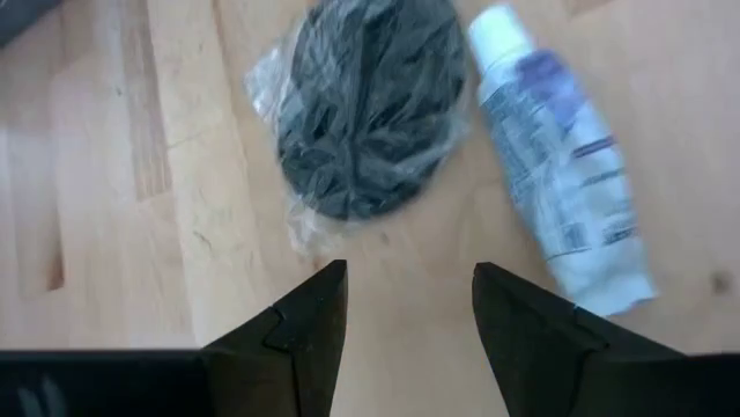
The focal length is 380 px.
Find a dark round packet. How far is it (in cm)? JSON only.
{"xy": [364, 110], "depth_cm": 14.3}
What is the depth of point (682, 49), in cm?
11.4
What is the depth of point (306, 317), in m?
0.070
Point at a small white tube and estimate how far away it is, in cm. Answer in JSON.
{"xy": [555, 185], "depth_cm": 11.2}
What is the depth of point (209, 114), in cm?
19.0
